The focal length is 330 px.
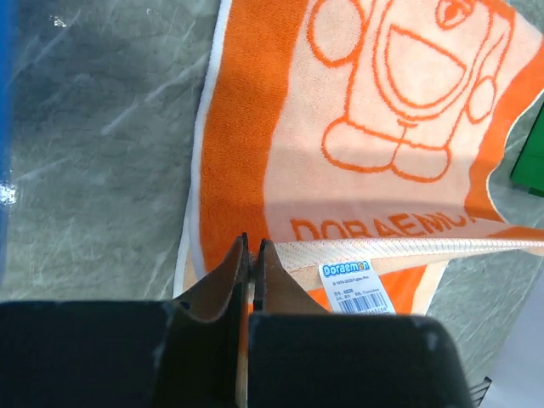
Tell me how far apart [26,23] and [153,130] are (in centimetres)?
7.1

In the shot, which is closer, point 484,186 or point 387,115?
point 387,115

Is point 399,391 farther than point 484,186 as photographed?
No

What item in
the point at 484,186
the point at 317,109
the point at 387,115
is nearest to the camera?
the point at 317,109

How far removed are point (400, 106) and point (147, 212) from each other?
0.685ft

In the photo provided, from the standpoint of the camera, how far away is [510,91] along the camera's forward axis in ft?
1.094

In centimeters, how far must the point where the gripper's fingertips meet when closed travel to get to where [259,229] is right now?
8.3

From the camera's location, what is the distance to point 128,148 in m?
0.187

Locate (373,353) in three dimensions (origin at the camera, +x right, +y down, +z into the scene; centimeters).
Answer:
(0.9, 1.3, 3.0)

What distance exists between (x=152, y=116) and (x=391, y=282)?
0.958 ft

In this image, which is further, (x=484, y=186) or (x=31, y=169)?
(x=484, y=186)

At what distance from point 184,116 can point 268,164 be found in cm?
6.3

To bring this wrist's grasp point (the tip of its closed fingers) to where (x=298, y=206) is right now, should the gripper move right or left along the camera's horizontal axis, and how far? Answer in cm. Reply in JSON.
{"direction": "right", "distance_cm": 2.7}

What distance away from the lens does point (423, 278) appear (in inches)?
15.69

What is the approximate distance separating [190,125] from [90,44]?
64 mm

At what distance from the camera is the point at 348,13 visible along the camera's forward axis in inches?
8.45

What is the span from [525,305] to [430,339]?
0.830m

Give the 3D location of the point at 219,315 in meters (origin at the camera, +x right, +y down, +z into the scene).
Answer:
(-0.010, 0.021, 0.065)

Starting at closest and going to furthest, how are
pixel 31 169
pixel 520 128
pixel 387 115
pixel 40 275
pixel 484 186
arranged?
1. pixel 31 169
2. pixel 40 275
3. pixel 387 115
4. pixel 484 186
5. pixel 520 128

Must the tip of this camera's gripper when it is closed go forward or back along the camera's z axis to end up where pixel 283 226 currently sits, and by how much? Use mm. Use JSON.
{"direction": "forward", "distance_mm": 90}

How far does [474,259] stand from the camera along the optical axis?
18.35 inches

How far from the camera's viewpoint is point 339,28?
21.5 cm

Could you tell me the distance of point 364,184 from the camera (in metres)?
0.278

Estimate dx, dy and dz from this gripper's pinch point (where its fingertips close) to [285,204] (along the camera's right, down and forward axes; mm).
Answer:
(16, -19, 93)

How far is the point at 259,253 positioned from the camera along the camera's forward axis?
12.5 centimetres

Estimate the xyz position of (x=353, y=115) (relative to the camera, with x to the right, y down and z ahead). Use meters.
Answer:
(0.061, -0.068, 0.246)

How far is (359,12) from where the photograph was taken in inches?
8.60
